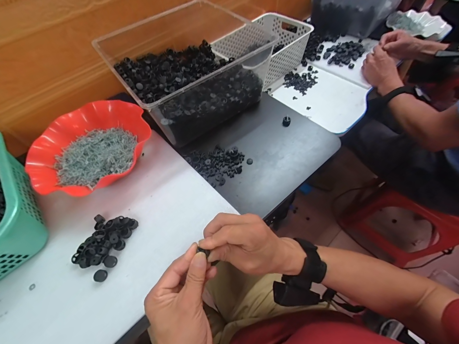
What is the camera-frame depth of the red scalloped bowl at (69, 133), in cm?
42.8
